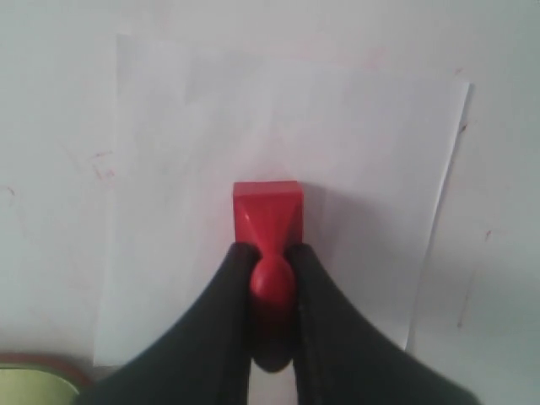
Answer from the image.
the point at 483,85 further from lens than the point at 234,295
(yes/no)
Yes.
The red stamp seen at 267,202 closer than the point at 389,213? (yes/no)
Yes.
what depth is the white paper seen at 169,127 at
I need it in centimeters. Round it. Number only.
12
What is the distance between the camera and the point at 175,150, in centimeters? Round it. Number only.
13
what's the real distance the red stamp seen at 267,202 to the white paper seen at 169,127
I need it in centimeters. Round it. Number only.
4
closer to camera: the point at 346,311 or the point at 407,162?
point at 346,311
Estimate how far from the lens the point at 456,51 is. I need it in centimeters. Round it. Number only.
12
